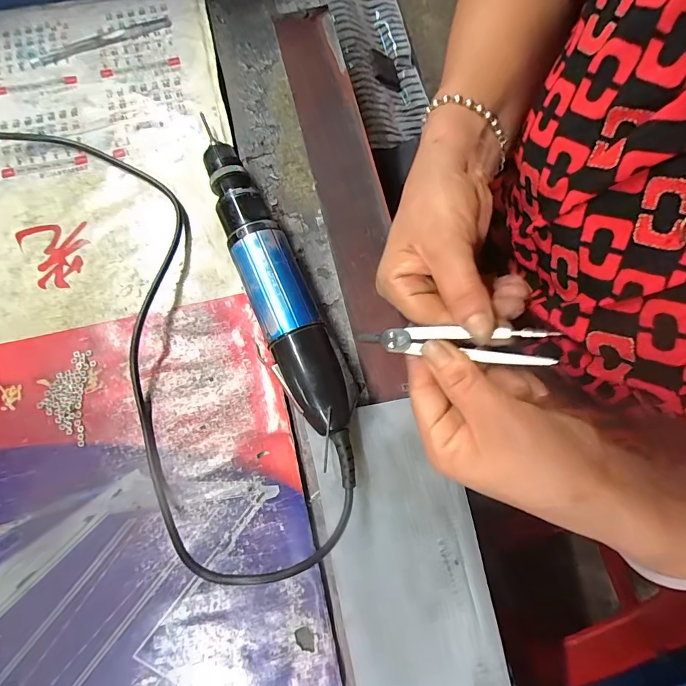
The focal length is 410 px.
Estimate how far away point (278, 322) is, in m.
0.256
